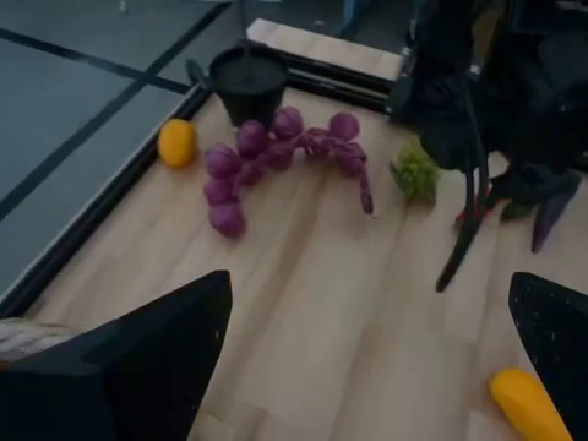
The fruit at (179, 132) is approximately 54 millimetres in width.
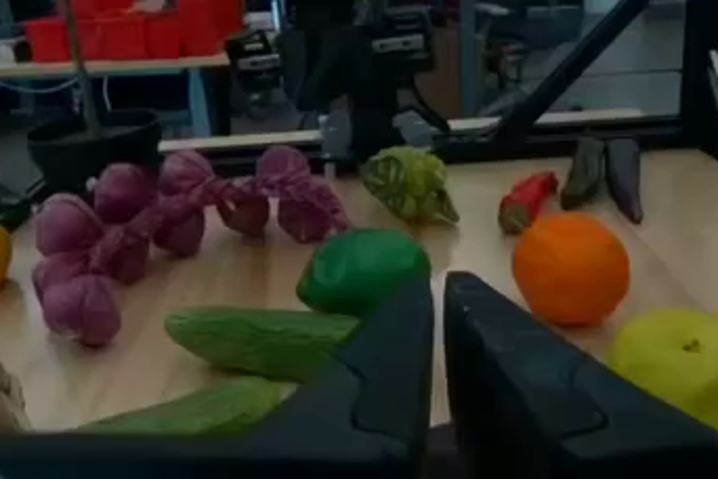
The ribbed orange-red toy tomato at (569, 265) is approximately 72 millimetres in width.
